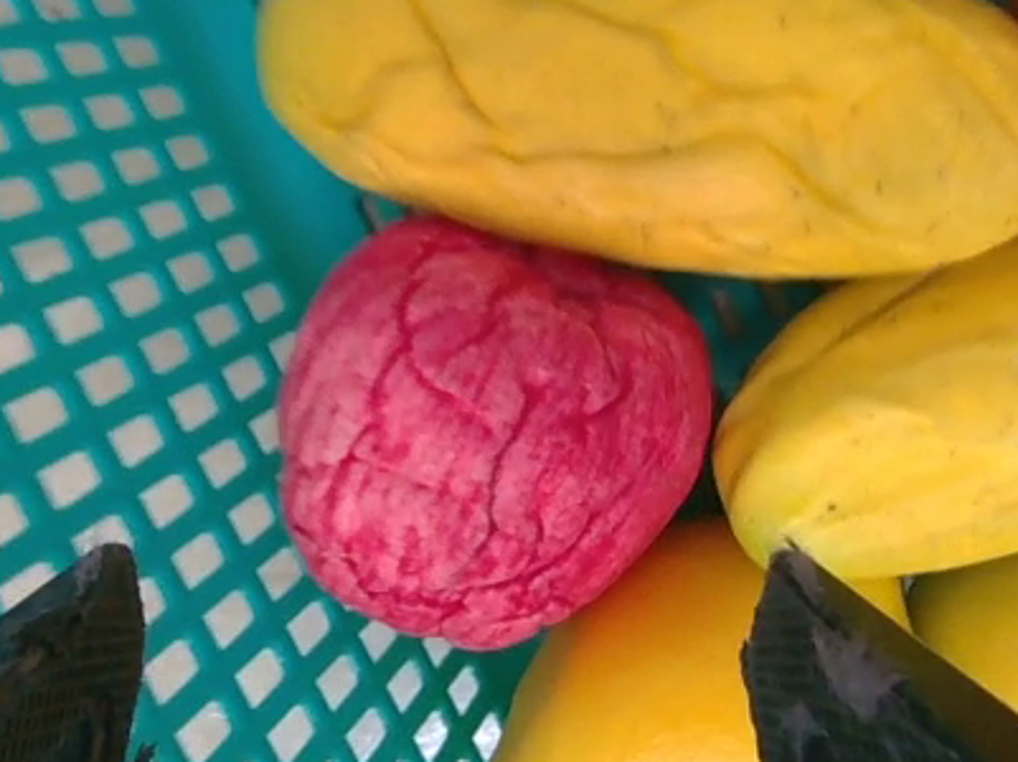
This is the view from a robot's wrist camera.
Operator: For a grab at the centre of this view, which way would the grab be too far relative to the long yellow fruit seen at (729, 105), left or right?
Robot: left
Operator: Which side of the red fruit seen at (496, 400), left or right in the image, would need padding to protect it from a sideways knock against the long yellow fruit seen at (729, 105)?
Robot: right
